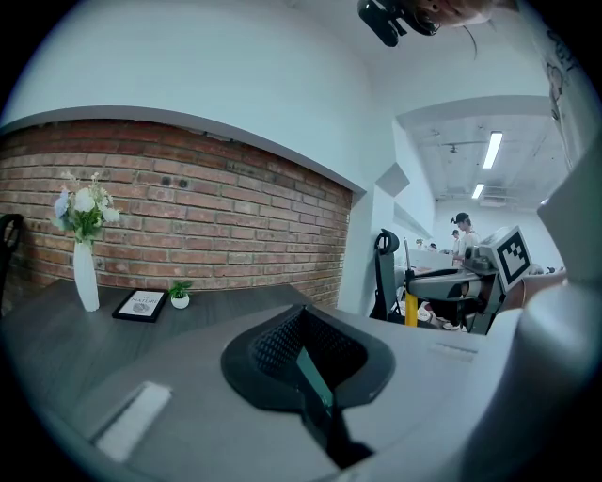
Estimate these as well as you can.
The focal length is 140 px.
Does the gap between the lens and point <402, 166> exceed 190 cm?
no

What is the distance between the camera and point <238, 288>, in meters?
0.618 m or so.

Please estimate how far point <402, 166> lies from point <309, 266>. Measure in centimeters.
Around 97.6 cm.

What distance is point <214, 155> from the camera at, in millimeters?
Looks like 490 mm.

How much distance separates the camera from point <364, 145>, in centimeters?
It's about 88.5 cm away.

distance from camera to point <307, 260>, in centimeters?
About 85.3 cm from the camera.

